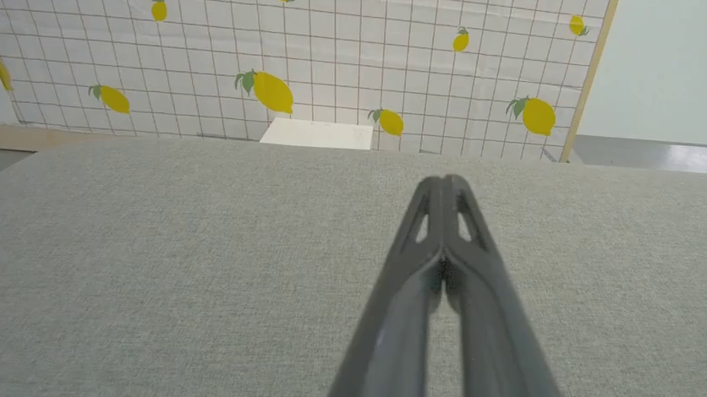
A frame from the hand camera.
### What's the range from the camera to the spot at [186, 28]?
0.831 meters

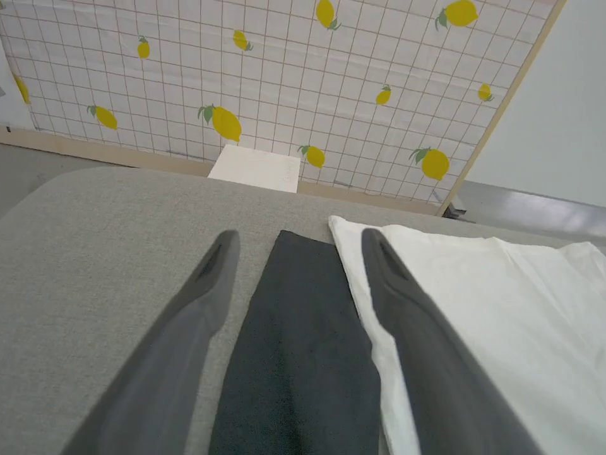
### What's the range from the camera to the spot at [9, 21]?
0.638 meters

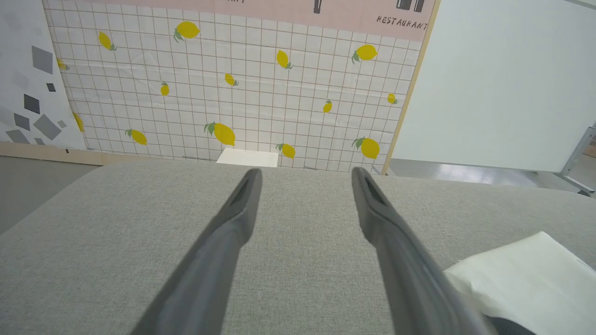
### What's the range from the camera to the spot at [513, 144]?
1.094 meters

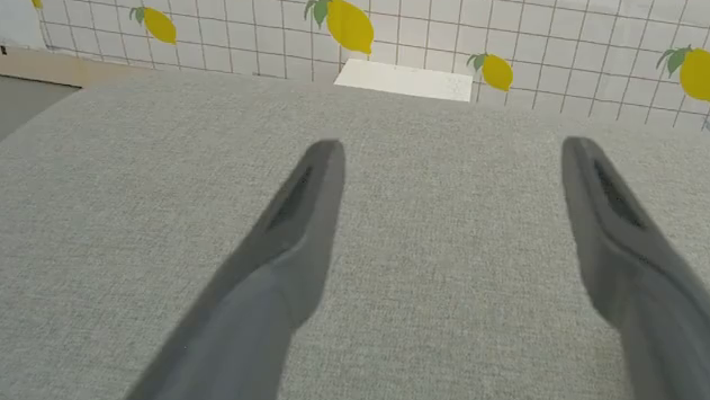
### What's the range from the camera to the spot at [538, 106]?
0.888 meters

